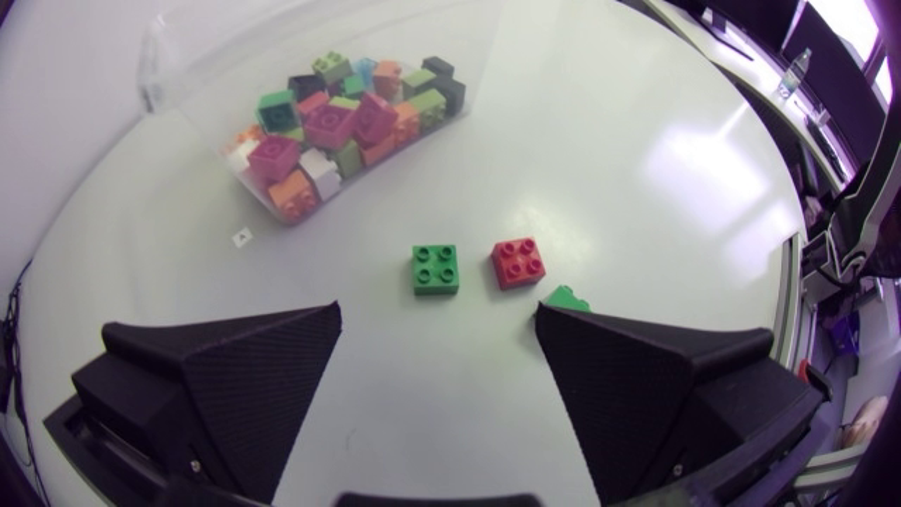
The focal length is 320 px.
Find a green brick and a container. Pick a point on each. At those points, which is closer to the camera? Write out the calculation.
Green brick: at (437, 276), depth ≈ 21.9 cm
Container: at (383, 58), depth ≈ 18.6 cm
Comparison: 18.6 < 21.9
Closer: container
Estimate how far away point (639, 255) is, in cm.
25.2
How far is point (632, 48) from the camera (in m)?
0.457
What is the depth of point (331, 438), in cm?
17.8
